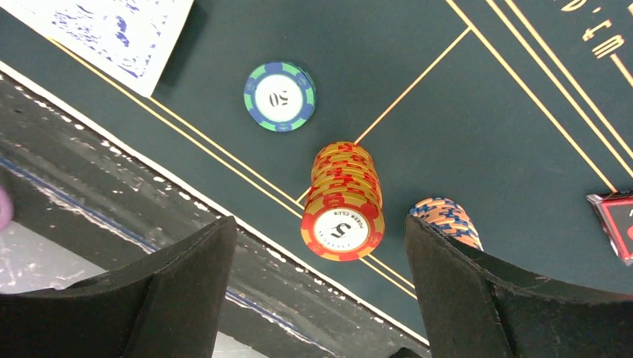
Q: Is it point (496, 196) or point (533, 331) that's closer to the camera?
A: point (533, 331)
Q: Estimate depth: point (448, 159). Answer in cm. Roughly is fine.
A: 21
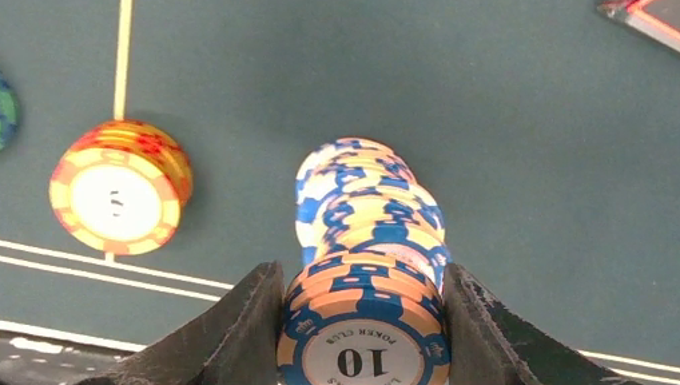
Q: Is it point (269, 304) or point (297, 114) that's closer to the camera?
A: point (269, 304)
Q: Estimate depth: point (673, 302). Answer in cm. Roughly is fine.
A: 24
